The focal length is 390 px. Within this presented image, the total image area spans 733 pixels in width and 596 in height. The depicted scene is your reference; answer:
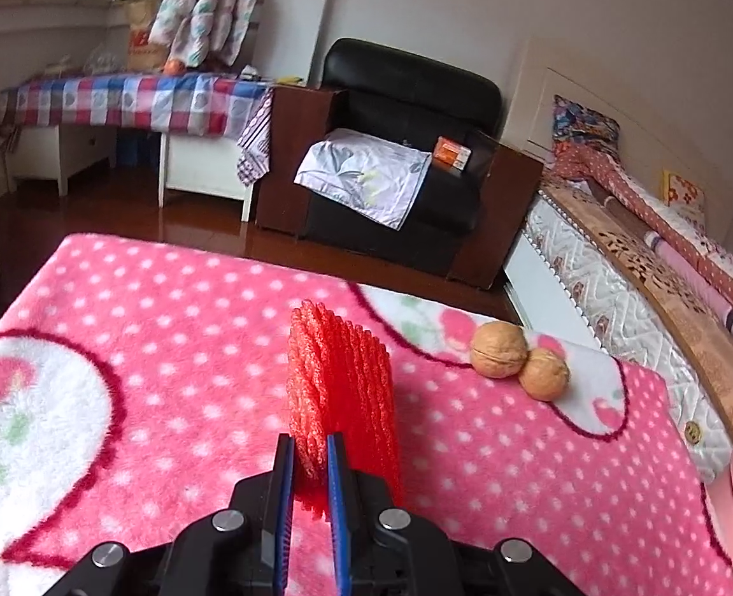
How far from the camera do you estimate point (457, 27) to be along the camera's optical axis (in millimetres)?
1532

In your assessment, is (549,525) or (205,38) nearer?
(549,525)

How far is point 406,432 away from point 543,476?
0.09m

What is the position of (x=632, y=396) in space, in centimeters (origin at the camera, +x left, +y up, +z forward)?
(-23.2, -7.4, 27.3)

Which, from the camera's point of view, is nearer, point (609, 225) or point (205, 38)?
point (609, 225)

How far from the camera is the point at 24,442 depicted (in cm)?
11.0

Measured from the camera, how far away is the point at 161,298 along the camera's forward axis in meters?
0.21

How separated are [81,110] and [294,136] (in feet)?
2.85

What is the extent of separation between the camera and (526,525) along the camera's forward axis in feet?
0.52

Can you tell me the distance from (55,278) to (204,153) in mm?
1265

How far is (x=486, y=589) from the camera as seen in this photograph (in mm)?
61

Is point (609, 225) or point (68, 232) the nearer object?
point (609, 225)

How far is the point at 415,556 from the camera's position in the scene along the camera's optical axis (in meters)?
0.06

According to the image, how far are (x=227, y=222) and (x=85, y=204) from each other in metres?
0.65

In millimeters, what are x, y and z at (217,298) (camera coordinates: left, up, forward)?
(86, 1, 218)

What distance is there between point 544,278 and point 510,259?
0.872ft

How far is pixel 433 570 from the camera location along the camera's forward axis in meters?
0.06

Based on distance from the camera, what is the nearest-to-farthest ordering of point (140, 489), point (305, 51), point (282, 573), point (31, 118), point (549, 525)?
1. point (282, 573)
2. point (140, 489)
3. point (549, 525)
4. point (31, 118)
5. point (305, 51)

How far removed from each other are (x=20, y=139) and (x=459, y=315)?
1.92 meters

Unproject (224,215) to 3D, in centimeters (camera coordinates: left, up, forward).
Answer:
(54.0, 33.3, 143.6)

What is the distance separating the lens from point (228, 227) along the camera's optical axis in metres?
1.36

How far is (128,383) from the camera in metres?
0.16

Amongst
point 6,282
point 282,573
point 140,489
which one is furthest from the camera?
point 6,282
